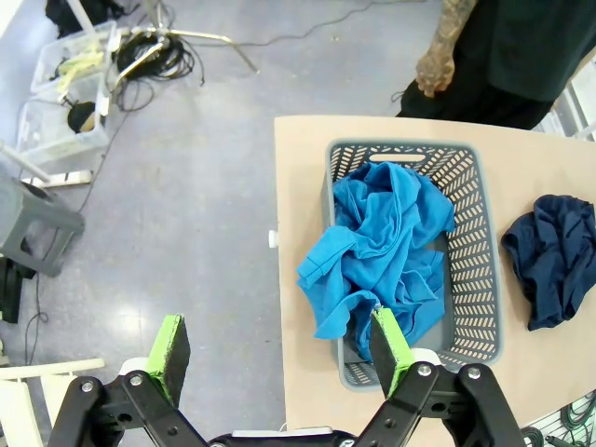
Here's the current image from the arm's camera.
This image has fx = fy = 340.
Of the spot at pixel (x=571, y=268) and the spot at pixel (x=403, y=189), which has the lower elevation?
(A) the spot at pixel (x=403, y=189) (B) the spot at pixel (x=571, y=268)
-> B
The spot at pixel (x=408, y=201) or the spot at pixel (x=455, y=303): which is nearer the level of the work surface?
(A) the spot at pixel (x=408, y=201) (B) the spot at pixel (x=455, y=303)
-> B
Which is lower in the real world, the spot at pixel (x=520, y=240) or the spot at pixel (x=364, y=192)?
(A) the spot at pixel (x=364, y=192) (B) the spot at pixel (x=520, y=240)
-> B
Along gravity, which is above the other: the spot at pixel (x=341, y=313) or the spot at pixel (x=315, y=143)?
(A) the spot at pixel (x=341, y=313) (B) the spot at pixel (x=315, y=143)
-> A
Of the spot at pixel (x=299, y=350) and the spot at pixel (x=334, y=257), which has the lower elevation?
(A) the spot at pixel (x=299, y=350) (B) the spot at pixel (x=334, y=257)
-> A
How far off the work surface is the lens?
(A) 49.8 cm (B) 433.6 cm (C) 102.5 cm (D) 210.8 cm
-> A
